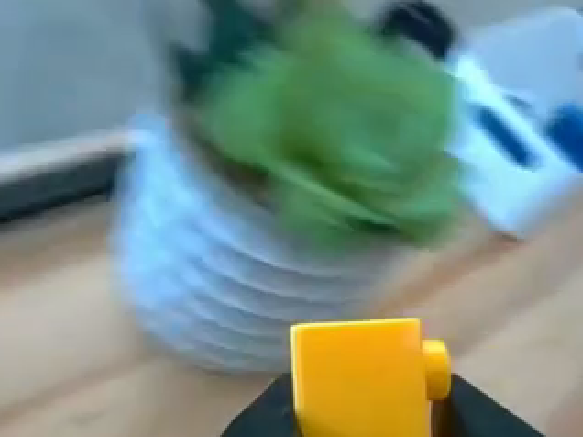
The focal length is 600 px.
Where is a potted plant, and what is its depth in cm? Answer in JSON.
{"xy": [288, 177], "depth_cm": 19.1}
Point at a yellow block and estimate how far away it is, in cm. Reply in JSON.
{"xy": [371, 373], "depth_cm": 9.1}
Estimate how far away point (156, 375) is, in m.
0.297
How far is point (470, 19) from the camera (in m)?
2.519
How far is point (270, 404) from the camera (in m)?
0.092
